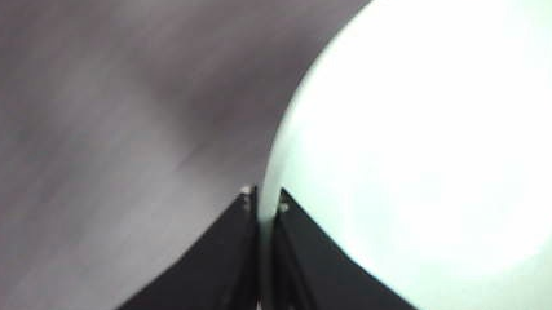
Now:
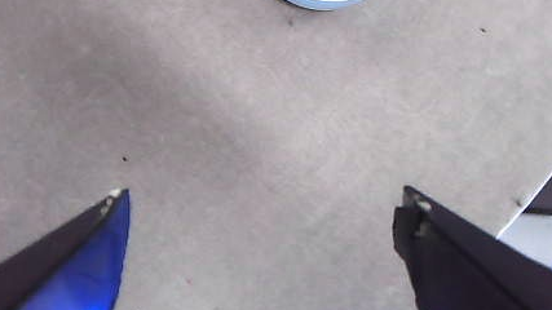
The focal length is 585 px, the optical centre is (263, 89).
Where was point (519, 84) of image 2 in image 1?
out of view
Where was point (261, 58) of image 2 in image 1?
hidden
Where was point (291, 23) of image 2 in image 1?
hidden
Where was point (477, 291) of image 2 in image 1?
on the gripper
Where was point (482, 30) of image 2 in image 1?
out of view
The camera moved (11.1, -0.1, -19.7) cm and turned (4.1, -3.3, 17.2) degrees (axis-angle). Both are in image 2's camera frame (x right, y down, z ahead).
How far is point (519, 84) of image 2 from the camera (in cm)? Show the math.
Same point in image 1: out of view, so can't triangulate
Depth by eye ≈ 54.3 cm
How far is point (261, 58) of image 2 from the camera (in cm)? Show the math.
Same point in image 1: hidden, so can't triangulate
Depth by eye ≈ 52.7 cm
